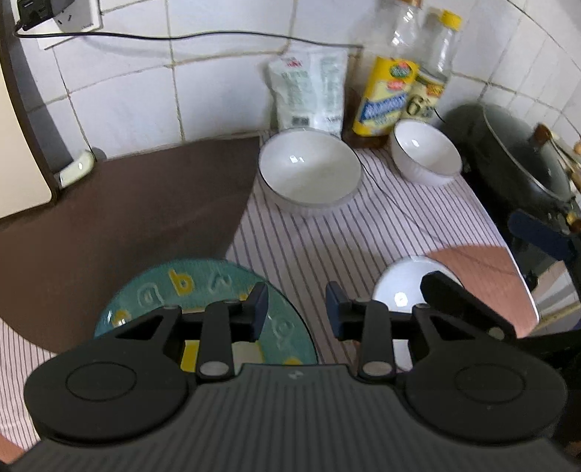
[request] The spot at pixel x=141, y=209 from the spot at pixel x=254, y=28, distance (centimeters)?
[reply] About 25.3 cm.
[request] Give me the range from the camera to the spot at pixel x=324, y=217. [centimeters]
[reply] About 32.8 cm.
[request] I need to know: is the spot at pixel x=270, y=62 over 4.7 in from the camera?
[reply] Yes.
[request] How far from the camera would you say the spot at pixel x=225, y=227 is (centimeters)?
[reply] About 30.6 cm.
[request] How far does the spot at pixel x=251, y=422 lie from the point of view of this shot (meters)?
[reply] About 0.046 m.
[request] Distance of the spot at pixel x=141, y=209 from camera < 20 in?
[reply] Yes.
